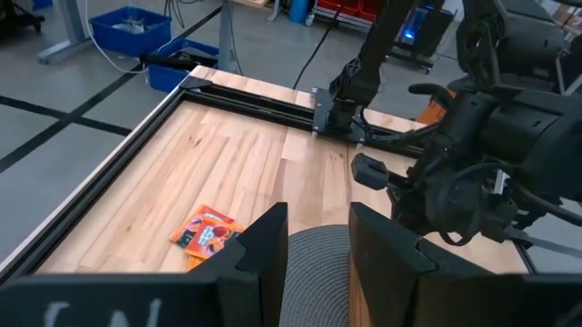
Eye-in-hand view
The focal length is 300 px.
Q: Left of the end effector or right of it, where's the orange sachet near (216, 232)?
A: left
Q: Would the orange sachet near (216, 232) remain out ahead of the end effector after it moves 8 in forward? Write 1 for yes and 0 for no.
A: 1
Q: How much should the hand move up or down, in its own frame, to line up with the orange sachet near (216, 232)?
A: 7.1 in down
